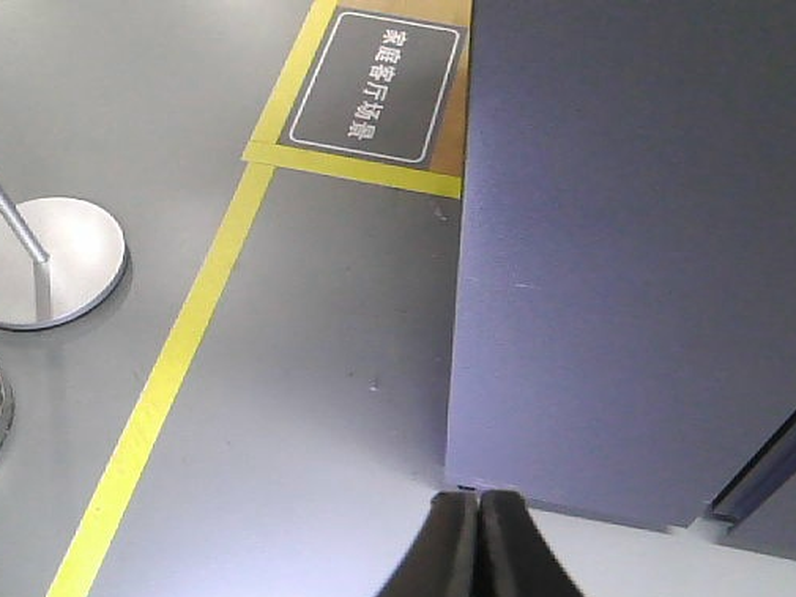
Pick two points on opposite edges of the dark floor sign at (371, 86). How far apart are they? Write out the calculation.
True size ≈ 29.1 cm
Endpoints: (310, 74), (443, 100)
Size in pixels = sqrt((443 - 310)^2 + (100 - 74)^2) = 136 px
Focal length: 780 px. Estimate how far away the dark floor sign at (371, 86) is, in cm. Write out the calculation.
Distance from the camera = focal length * true size / size in pixels = 780 * 29.1 / 136 = 166.9 cm
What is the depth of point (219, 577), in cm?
110.2
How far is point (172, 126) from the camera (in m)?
1.566
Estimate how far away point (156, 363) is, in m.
1.282
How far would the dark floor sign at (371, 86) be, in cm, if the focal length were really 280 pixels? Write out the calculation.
Distance from the camera = focal length * true size / size in pixels = 280 * 29.1 / 136 = 59.9 cm
